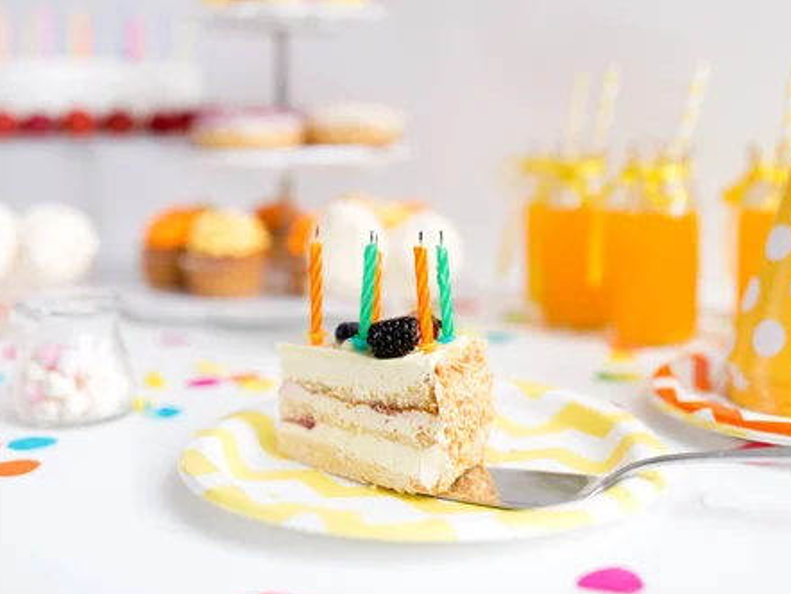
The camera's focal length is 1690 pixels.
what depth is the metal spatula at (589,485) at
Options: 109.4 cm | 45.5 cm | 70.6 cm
70.6 cm
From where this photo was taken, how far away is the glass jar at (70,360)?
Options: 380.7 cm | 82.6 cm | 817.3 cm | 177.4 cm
82.6 cm
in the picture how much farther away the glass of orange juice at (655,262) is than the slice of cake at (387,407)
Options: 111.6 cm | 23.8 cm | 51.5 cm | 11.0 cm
23.8 cm
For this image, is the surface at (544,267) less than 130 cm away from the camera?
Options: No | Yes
Yes
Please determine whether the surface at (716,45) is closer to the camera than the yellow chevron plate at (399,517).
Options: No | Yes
No
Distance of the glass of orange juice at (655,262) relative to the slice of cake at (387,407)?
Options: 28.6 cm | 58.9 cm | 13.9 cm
28.6 cm
